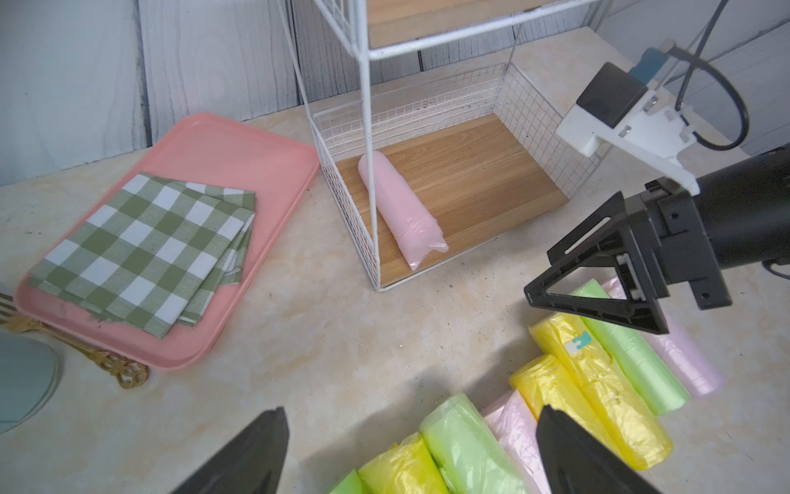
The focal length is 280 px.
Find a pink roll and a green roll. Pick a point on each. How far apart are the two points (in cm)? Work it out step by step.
Pink roll: at (412, 225), depth ~ 30.0 cm
Green roll: at (473, 462), depth ~ 21.4 cm
Offset across the image ~ 18.6 cm
Depth offset = 30.0 - 21.4 = 8.6 cm
Distance = sqrt(offset across the image**2 + depth offset**2) = sqrt(18.6**2 + 8.6**2) = 20.5 cm
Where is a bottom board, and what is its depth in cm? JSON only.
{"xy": [470, 172], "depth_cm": 39.3}
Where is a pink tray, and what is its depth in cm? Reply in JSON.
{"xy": [212, 150], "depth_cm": 38.5}
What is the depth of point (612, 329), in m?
0.274
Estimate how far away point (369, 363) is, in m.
0.288
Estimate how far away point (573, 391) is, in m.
0.249
